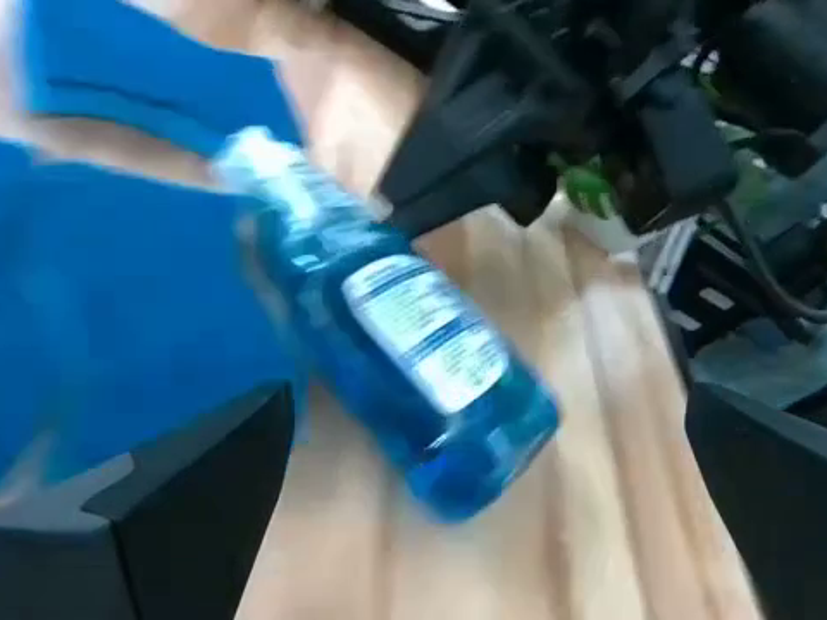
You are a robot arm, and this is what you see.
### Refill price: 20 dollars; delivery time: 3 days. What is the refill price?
20 dollars

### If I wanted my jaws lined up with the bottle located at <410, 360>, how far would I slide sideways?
Left by 2.4 centimetres

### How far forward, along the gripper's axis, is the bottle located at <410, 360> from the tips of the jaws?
7.5 centimetres

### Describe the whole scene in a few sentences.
A clear bottle of blue liquid with a pale cap and a white label is tilted over a wooden surface, next to a black robotic gripper. Blue cloth-like material lies on the left, and dark equipment and cables fill the upper right. Dark jaws show at the lower left and right edges, and the picture is somewhat blurred.

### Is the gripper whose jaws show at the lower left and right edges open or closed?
It is open, with a wide gap between its jaws.

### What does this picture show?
It shows a bottle of blue liquid beside a black robotic gripper, above a wooden surface with blue material on it.

